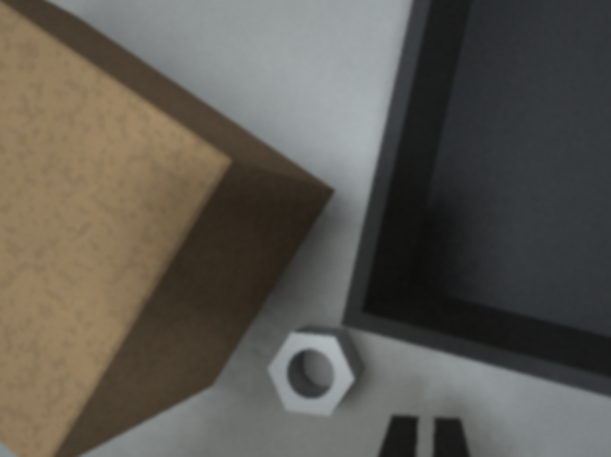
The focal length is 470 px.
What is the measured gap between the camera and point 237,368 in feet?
0.60

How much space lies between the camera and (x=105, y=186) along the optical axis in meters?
0.12

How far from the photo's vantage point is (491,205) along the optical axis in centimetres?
14.4

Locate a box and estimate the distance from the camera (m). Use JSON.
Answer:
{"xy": [30, 197], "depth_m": 0.126}

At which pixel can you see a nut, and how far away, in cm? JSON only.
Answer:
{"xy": [297, 377], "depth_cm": 16.6}

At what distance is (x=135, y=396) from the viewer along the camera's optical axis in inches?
5.47

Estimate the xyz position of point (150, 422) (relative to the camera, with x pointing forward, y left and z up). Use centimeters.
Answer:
(19.6, 5.4, -7.3)

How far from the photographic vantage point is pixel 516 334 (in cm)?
10.8

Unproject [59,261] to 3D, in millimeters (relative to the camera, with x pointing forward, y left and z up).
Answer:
(123, 52, -8)

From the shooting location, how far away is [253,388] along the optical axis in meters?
0.18

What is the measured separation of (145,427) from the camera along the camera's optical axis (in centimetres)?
19.7

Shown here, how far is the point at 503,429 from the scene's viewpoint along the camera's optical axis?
14.4 cm
